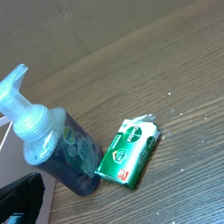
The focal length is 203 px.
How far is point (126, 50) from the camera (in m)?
0.51
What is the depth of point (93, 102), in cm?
41.5
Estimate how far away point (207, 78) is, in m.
0.32
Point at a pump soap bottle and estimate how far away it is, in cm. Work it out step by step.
Position in the image: (57, 146)
Endpoints: (24, 157), (69, 115)
Apparent size = sqrt((69 - 24)^2 + (157 - 115)^2) = 62 px
Physical size ≈ 6.7 cm
Depth = focal length * physical size / apparent size = 203 * 6.7 / 62 = 21.9 cm
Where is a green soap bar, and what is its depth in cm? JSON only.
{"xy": [128, 152], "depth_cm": 25.4}
